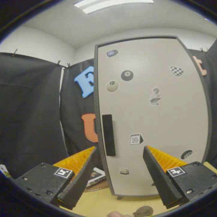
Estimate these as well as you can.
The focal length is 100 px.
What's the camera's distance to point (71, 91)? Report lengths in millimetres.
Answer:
Its depth is about 1195 millimetres.
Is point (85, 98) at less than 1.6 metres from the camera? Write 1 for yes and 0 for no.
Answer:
1
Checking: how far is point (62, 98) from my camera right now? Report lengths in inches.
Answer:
The depth is 45.7 inches.
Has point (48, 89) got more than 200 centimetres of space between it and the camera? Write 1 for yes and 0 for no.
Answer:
0
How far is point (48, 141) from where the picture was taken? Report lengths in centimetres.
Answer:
85.7 centimetres, roughly.
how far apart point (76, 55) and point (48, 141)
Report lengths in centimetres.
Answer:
My estimate is 177.2 centimetres.
